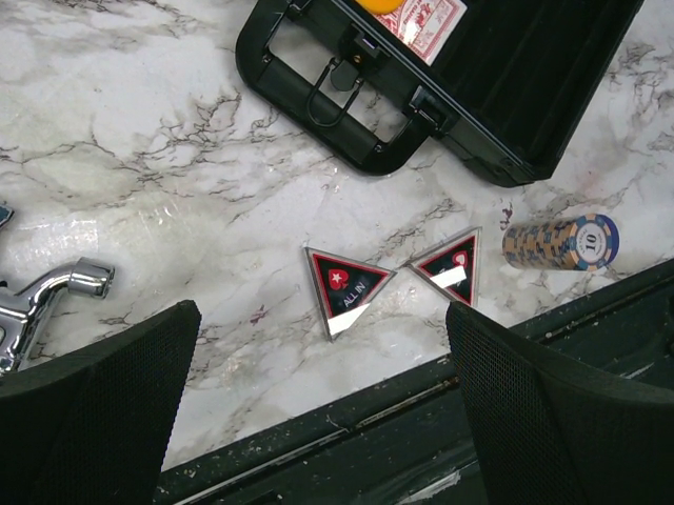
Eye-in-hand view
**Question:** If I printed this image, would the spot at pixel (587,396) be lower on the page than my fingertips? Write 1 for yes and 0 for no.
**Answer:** 1

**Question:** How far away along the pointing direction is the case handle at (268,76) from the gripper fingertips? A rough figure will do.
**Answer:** 7 in

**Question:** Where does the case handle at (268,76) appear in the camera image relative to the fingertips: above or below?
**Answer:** above

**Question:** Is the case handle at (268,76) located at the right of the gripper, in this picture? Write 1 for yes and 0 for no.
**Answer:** 0

